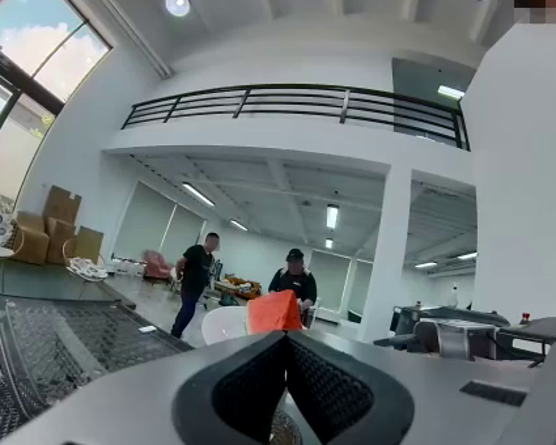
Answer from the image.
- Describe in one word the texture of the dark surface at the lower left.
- Mesh
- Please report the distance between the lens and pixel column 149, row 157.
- 3.61 m
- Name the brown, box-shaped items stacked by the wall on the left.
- Cardboard boxes
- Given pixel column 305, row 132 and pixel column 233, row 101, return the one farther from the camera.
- pixel column 233, row 101
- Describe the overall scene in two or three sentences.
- This is a wide-angle view of a bright, white-walled room with a high ceiling and an upper level edged by a dark railing. Two people in dark clothing stand beyond a grey table, near an orange item and a white chair. Cardboard boxes are stacked on the left near a tall window, and black gripper jaws fill the bottom foreground.
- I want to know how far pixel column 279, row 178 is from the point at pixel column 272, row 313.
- 2.79 m
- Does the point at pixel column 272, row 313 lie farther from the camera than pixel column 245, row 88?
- no
